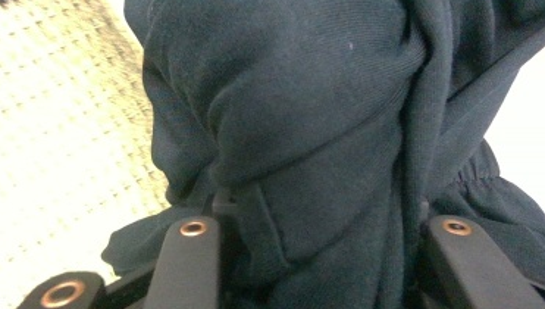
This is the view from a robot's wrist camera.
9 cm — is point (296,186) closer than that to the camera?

yes

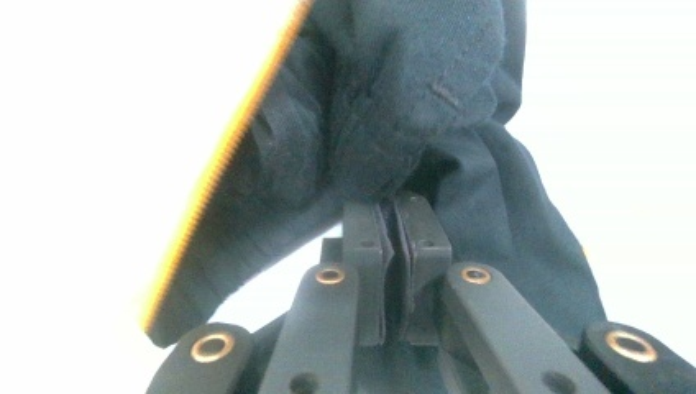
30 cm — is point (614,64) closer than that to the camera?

yes

